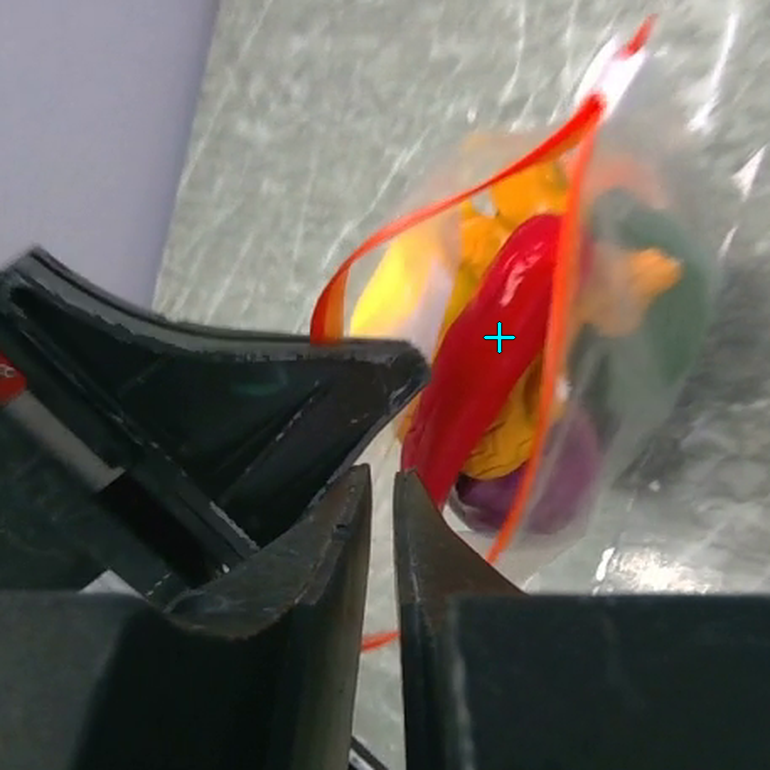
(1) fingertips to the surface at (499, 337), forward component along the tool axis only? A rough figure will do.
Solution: Approx. 72mm
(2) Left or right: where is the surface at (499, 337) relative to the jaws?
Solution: Right
